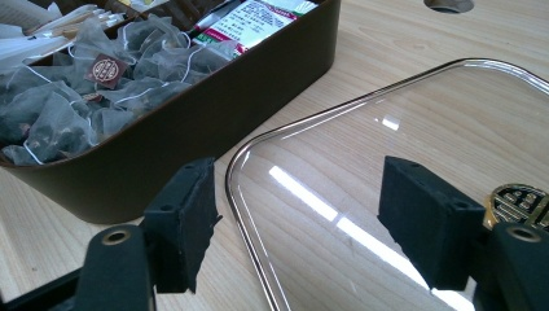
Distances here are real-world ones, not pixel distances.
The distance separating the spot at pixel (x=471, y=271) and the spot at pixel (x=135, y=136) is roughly 139 millimeters.
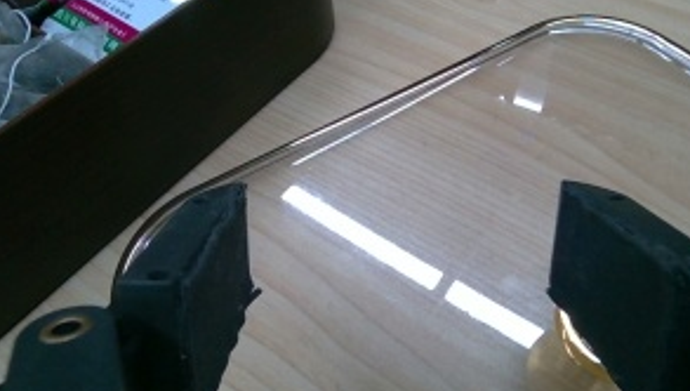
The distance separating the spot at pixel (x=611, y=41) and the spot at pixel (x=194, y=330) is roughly 236 millimeters.
